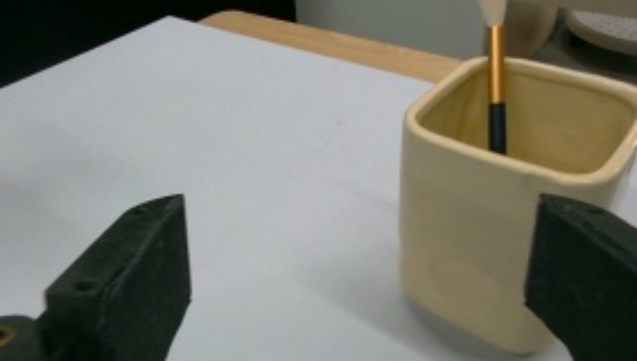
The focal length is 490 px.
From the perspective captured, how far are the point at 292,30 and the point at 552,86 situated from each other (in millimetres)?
453

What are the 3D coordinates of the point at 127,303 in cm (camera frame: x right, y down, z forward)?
(-2.7, 1.7, 6.8)

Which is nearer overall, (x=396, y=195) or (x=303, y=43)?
(x=396, y=195)

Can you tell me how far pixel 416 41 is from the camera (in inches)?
62.84

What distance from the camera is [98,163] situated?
38.8 cm

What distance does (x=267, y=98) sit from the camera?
0.450 meters

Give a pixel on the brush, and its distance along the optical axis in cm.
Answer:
[495, 71], 23.0 cm

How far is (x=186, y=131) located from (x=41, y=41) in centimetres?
114.2

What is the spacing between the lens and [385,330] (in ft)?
0.805

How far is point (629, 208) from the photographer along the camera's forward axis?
0.300 meters

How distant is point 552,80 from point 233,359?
0.199 m

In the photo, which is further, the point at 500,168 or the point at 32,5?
the point at 32,5

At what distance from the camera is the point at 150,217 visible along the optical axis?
3.33 inches

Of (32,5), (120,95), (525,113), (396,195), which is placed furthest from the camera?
(32,5)

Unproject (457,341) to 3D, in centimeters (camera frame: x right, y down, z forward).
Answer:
(6.7, 7.9, 23.7)

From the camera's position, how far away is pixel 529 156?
248mm

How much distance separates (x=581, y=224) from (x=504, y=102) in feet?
0.516

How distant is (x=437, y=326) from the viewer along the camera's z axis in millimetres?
244

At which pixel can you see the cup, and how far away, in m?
[470, 229], 0.193 m
